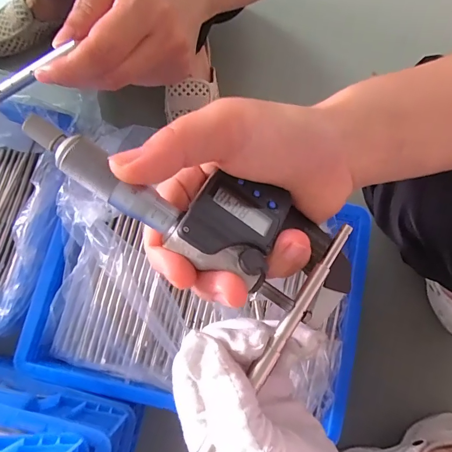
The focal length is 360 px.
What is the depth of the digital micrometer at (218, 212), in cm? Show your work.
Endpoints: (25, 119), (351, 288)
True size ≈ 16.7 cm
Apparent size = √((351 − 25)² + (288 − 119)²) = 367 px
Depth = focal length × true size ÷ apparent size = 360 × 16.7 ÷ 367 = 16.4 cm
